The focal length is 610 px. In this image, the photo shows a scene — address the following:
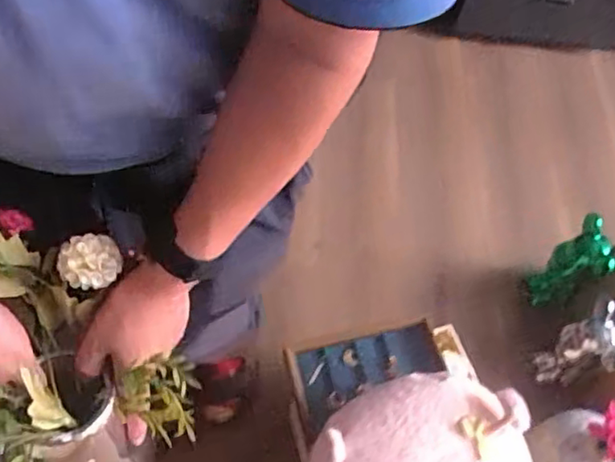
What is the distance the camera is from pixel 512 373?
1334 millimetres

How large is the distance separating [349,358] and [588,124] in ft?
3.227

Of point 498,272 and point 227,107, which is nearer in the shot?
point 227,107

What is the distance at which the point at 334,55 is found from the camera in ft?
1.150

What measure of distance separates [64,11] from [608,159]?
1.464 metres

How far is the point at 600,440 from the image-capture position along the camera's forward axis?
3.182ft

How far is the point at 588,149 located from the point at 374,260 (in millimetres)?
611

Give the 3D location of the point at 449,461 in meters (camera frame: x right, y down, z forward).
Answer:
(0.172, 0.279, 0.735)

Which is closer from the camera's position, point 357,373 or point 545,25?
point 357,373

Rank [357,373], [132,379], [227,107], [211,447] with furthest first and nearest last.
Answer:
[211,447] → [357,373] → [132,379] → [227,107]

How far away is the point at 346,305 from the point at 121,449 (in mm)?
885

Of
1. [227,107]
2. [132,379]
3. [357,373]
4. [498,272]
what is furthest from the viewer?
[498,272]

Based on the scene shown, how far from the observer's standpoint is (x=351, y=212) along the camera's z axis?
1.544m

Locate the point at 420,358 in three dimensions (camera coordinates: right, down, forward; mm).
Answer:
(185, 209, 998)

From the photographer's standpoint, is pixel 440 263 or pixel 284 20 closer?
pixel 284 20

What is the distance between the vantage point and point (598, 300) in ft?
3.803

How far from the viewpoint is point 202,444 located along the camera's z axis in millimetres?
1277

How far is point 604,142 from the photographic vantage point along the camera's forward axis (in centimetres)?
151.3

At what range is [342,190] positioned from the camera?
5.102 ft

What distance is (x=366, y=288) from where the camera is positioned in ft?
4.759

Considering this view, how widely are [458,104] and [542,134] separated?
0.233 metres

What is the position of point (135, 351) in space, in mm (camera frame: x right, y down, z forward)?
(-139, 97, 498)

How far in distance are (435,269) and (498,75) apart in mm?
602
